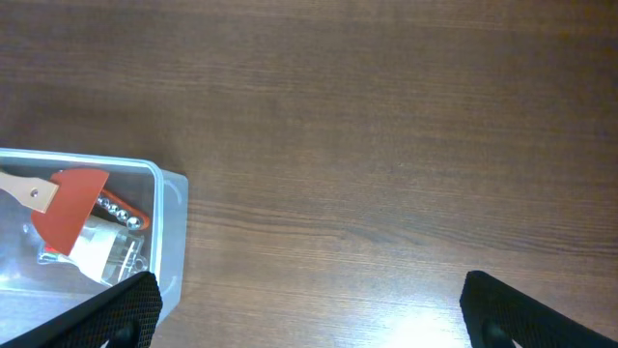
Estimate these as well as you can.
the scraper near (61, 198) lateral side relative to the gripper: left
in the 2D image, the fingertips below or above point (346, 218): below
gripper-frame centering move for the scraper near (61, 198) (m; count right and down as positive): (-0.281, 0.103)
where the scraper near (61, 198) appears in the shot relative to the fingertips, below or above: above
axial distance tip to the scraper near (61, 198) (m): 0.236
